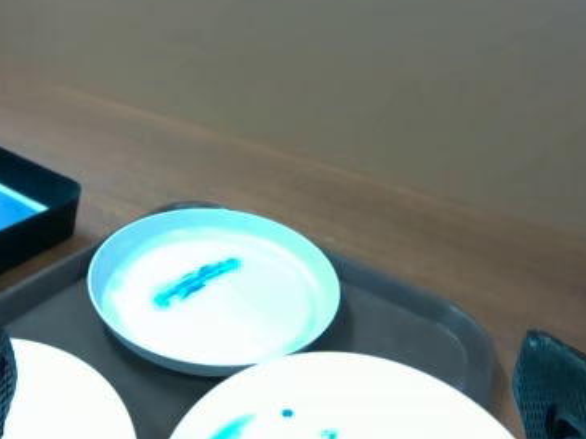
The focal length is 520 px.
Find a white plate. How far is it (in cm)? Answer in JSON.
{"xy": [228, 324], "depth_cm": 36.6}
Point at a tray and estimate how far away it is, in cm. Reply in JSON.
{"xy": [400, 324], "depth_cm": 39.5}
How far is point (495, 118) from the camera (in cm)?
56.1
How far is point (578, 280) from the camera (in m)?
0.483
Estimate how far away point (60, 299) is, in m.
0.370
